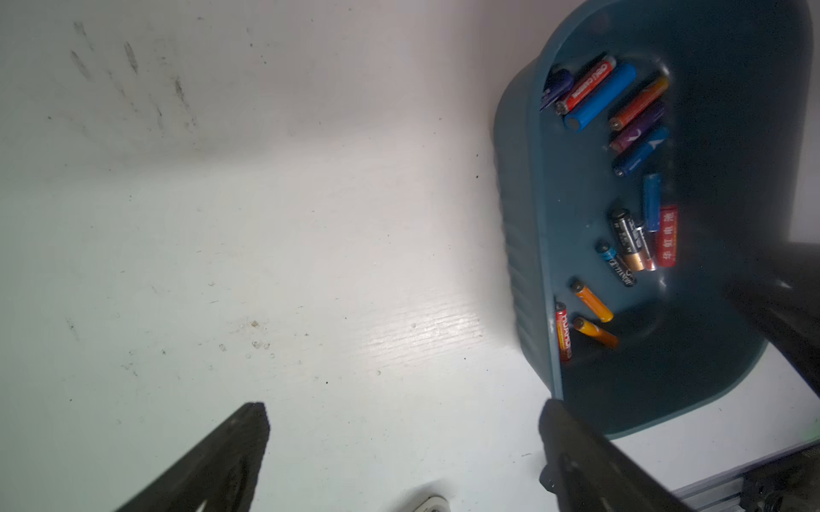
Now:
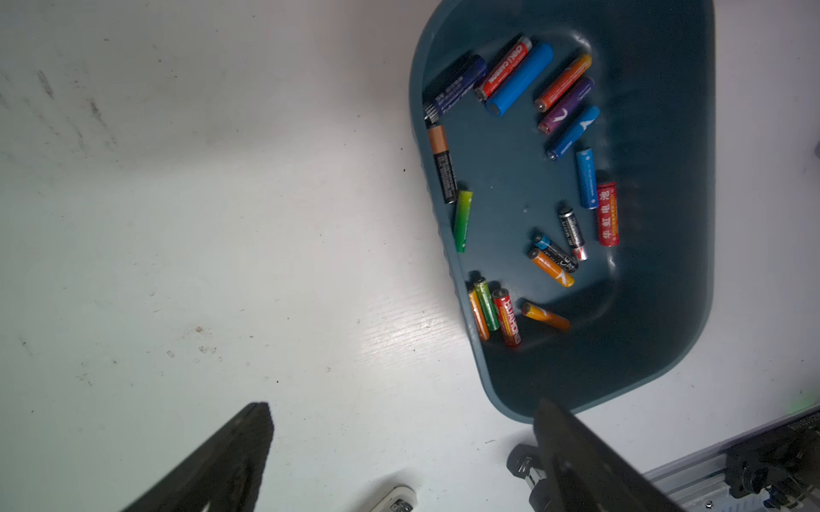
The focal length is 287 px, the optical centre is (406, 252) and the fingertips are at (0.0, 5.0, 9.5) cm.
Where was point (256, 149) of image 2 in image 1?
[336, 144]
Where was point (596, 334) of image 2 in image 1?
[645, 354]
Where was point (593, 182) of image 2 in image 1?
[656, 204]
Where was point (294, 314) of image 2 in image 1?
[351, 314]
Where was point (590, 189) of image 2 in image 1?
[652, 211]
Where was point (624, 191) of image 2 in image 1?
[686, 215]
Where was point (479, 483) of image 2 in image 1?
[511, 496]
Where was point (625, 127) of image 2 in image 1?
[693, 151]
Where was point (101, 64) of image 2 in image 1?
[191, 43]
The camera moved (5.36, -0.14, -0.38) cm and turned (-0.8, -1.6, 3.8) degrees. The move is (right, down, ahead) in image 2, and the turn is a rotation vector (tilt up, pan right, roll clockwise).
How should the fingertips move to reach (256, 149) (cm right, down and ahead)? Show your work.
Same point in image 1: (336, 144)
Lens distortion: small
With the camera's turn undone = (336, 144) rotated by (0.8, 1.6, -3.8) degrees = (337, 145)
Shift in x = 337 - 256 = 81 px
Pixels from centre = 337 - 406 = -69 px
Depth = (focal length * move right - pixels from centre * move ahead) / shift = (287 * 5.36 - (-69) * (-0.38)) / 81 = (1538.32 - 26.22) / 81 = 1512.1 / 81 = 18.7 cm
Right of the camera: about -9.8 cm
Down from the camera: about -6.3 cm
Offset = (right, down, depth) - fingertips = (-9.8, -6.3, 18.7) - (0.0, 5.0, 9.5) = (-9.8, -11.3, 9.2) cm
Between the fingers? no
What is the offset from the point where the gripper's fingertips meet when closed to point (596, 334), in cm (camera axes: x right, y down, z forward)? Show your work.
Same point in image 1: (645, 354)
Lens distortion: small
With the camera's turn undone = (645, 354) rotated by (0.8, 1.6, -3.8) degrees = (664, 335)
Shift in x = 664 - 596 = 68 px
Pixels from centre = 664 - 406 = 258 px
Depth = (focal length * move right - pixels from centre * move ahead) / shift = (287 * 5.36 - 258 * (-0.38)) / 68 = (1538.32 - (-98.04)) / 68 = 1636.36 / 68 = 24.1 cm
Right of the camera: about 15.9 cm
Down from the camera: about 6.4 cm
Offset = (right, down, depth) - fingertips = (15.9, 6.4, 24.1) - (0.0, 5.0, 9.5) = (15.9, 1.4, 14.6) cm
Between the fingers? no
